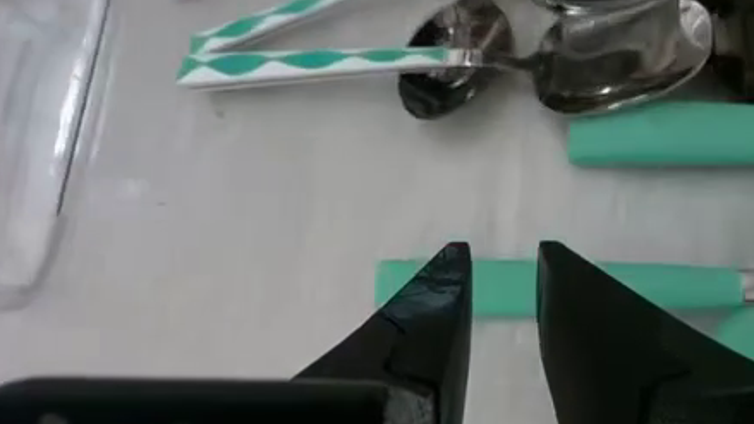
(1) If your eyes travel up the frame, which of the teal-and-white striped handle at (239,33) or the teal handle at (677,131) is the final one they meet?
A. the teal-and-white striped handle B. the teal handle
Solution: A. the teal-and-white striped handle
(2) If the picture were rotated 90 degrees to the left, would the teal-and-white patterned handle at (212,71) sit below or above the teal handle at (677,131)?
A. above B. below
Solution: B. below
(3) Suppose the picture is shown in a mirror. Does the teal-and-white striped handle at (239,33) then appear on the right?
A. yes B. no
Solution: A. yes
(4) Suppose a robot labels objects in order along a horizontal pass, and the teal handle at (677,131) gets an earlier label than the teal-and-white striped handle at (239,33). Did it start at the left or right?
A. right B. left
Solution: A. right
